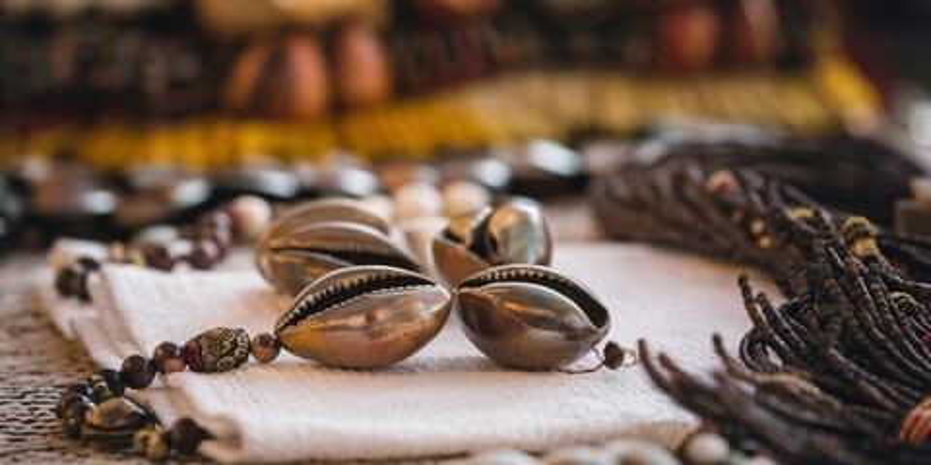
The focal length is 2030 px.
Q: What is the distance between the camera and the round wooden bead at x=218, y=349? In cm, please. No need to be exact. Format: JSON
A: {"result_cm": 28}
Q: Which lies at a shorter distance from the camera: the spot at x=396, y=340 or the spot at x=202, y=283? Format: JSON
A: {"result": "spot at x=396, y=340"}
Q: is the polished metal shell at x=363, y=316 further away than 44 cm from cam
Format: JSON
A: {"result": false}
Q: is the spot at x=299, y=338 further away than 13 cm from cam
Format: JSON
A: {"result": true}
